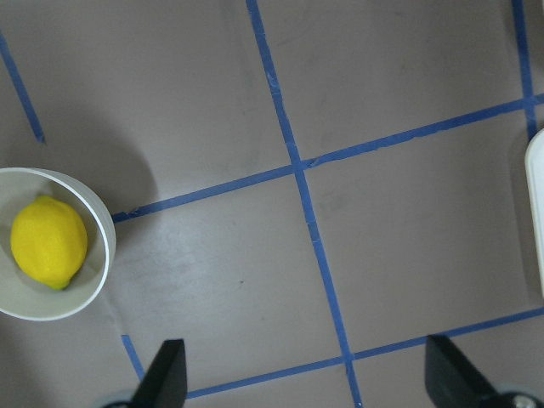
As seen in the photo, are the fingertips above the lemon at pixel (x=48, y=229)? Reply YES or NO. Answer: NO
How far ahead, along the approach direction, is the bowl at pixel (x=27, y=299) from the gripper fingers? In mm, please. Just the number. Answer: 230
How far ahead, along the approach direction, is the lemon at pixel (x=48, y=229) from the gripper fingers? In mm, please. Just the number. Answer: 214
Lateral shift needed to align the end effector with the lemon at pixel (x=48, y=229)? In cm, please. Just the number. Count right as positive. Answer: -22.6
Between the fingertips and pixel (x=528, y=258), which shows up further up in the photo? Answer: pixel (x=528, y=258)
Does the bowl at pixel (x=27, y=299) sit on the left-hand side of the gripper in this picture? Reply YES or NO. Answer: YES
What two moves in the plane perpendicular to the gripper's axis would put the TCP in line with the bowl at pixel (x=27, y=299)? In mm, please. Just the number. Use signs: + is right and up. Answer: [-261, -65]
